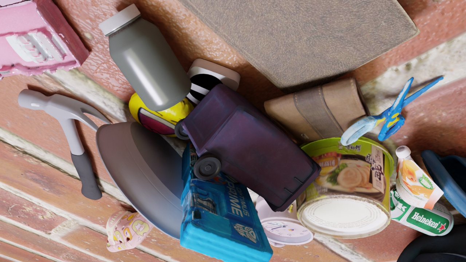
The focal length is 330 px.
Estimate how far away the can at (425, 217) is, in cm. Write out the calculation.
Edge pixels: (390, 204), (453, 225)
Physical span ≈ 10.4 cm
Span in the image = √((453 − 390)² + (225 − 204)²) = 66 px
Depth = focal length × physical span / span in the image = 330 × 10.4 / 66 = 52.0 cm
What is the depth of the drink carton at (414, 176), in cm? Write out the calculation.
Edge pixels: (395, 150), (436, 202)
Physical span ≈ 8.4 cm
Span in the image = √((436 − 395)² + (202 − 150)²) = 66 px
Depth = focal length × physical span / span in the image = 330 × 8.4 / 66 = 42.0 cm
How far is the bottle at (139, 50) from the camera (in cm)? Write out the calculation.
Edge pixels: (117, 12), (176, 104)
Physical span ≈ 11.9 cm
Span in the image = √((176 − 117)² + (104 − 12)²) = 109 px
Depth = focal length × physical span / span in the image = 330 × 11.9 / 109 = 36.0 cm
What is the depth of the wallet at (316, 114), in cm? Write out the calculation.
Edge pixels: (267, 114), (359, 89)
Physical span ≈ 11.2 cm
Span in the image = √((359 − 267)² + (114 − 89)²) = 95 px
Depth = focal length × physical span / span in the image = 330 × 11.2 / 95 = 38.9 cm
